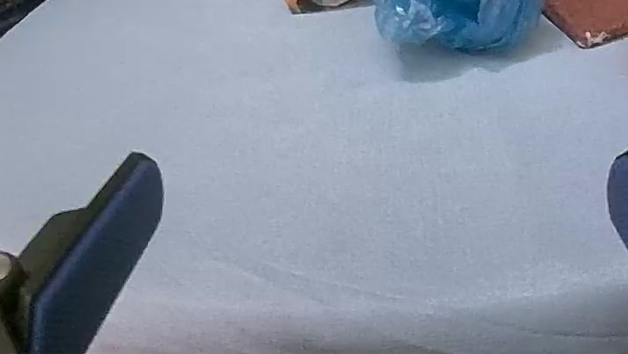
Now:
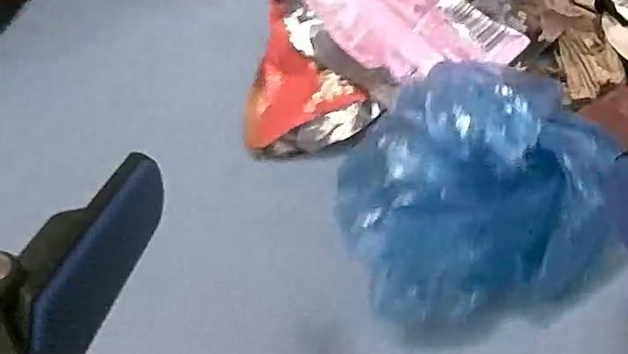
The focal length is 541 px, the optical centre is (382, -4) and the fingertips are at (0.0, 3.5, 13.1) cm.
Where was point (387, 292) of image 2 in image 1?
[384, 16]
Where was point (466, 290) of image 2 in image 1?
[434, 15]
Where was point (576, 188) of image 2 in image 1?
out of view
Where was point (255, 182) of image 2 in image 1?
[293, 24]
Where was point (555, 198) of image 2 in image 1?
out of view
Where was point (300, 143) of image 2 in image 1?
[326, 1]
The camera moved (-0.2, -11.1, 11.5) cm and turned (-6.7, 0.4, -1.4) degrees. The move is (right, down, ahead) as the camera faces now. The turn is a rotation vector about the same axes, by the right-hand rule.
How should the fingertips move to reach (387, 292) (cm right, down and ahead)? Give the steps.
Match in image 1: (384, 16)
Lens distortion: too large to triangulate
Estimated depth: about 14.5 cm
Right of the camera: about 0.2 cm
Down from the camera: about 8.9 cm
From the fingertips = (right, down, depth) - fingertips = (0.2, 8.9, 14.5) - (0.0, 3.5, 13.1) = (0.2, 5.4, 1.4) cm
Between the fingers? no
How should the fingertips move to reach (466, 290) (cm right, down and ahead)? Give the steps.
Match in image 1: (434, 15)
Lens distortion: too large to triangulate
Estimated depth: about 14.8 cm
Right of the camera: about 2.6 cm
Down from the camera: about 9.1 cm
From the fingertips = (right, down, depth) - fingertips = (2.6, 9.1, 14.8) - (0.0, 3.5, 13.1) = (2.6, 5.6, 1.7) cm
Between the fingers? no
